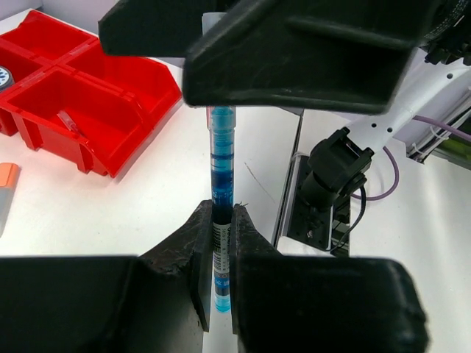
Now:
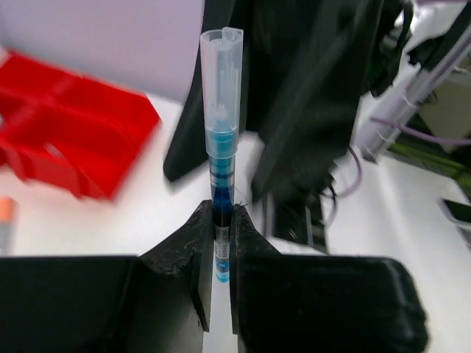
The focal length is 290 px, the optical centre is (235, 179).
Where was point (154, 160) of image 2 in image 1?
[170, 139]
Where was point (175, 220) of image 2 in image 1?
[182, 205]
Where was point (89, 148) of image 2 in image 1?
[102, 119]
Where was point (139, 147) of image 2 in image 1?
[153, 122]
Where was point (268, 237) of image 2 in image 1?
[281, 237]
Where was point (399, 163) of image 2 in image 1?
[450, 164]
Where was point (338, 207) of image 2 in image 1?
[367, 209]
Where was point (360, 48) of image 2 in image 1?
moved
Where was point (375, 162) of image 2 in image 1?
[422, 161]
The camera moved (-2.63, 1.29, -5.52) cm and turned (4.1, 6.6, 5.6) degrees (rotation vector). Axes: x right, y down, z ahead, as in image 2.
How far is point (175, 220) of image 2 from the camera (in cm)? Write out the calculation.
Match in image 1: (182, 205)
Lens distortion: small
With the camera's turn undone = (182, 205) rotated by (-4.1, -6.6, -5.6) degrees = (150, 234)
Disparity in x = 150 − 175 = -25 px
Pixels from centre = 150 − 235 = -85 px
Depth = (focal length × move right − pixels from centre × move ahead) ÷ disparity = (290 × (-2.63) − (-85) × (-5.52)) ÷ (-25) = (-762.7 − 469.2) ÷ (-25) = -1231.9 ÷ (-25) = 49.3 cm
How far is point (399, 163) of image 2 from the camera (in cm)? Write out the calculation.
Match in image 1: (450, 164)
Lens distortion: small
With the camera's turn undone = (450, 164) rotated by (-4.1, -6.6, -5.6) degrees = (400, 167)
Disparity in y = 167 − 163 = 4 px, too small to triangulate
Depth by eye ≈ 85.4 cm
